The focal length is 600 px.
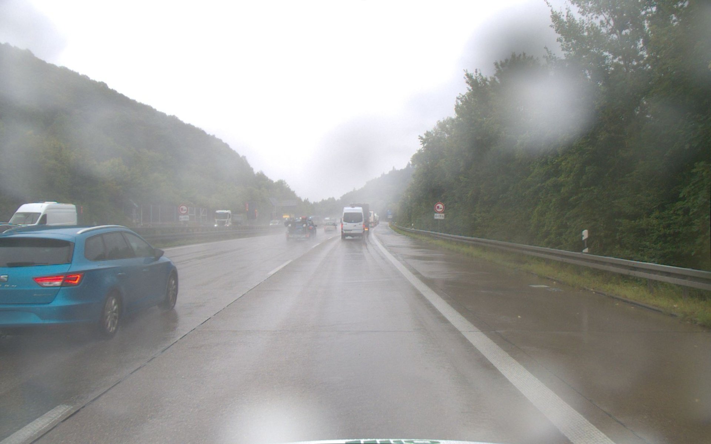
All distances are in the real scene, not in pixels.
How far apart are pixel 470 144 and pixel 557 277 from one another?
25.0 metres

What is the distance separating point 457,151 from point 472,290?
9.77m

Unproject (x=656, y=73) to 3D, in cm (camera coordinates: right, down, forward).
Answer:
(947, -445, 1920)

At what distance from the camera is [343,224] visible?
159 ft

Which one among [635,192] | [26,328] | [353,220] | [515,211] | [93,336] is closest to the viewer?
[26,328]

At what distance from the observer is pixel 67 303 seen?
621 centimetres

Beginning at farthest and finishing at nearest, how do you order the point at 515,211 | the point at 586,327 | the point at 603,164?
the point at 515,211 → the point at 603,164 → the point at 586,327

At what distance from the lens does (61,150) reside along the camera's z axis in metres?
77.9

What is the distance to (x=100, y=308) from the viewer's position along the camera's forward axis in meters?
6.93

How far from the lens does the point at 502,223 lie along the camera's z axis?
120 ft

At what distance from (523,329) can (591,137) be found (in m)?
16.2

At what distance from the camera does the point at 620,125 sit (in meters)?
21.8

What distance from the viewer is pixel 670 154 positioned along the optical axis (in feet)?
56.6

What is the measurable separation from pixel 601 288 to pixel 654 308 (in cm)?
232

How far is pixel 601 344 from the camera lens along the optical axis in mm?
7400

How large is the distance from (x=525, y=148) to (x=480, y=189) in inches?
513

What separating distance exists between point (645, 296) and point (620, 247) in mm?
10377

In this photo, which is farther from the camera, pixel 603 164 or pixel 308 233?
pixel 308 233

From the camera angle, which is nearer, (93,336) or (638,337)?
(93,336)

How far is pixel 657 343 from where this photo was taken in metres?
7.52

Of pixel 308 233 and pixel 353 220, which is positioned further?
pixel 353 220

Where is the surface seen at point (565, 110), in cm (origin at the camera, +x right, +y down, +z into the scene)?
(939, -472, 2749)

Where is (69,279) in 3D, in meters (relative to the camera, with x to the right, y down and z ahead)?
(-3.16, 0.63, 6.47)
